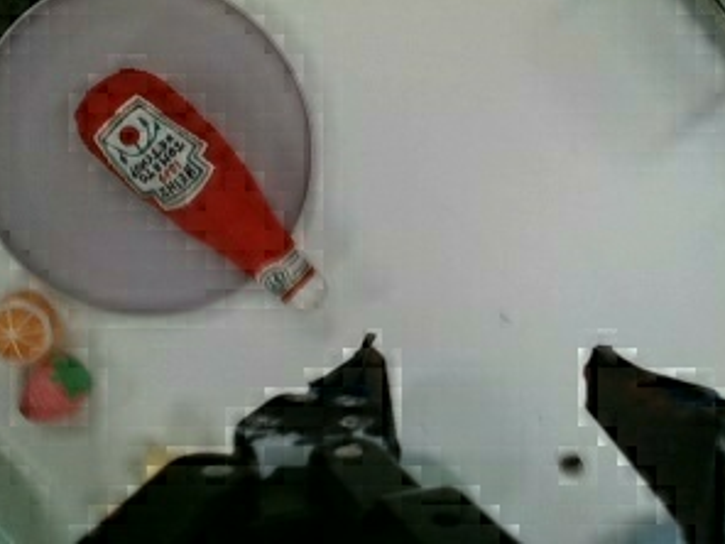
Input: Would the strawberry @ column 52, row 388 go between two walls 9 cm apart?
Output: yes
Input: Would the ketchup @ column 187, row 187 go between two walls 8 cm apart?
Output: yes
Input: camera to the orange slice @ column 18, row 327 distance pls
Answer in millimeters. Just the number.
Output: 531
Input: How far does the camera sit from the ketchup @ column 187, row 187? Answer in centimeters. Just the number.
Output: 50.0
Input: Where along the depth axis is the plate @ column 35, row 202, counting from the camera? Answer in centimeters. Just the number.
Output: 52.1
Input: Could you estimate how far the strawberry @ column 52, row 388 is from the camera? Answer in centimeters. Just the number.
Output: 53.3
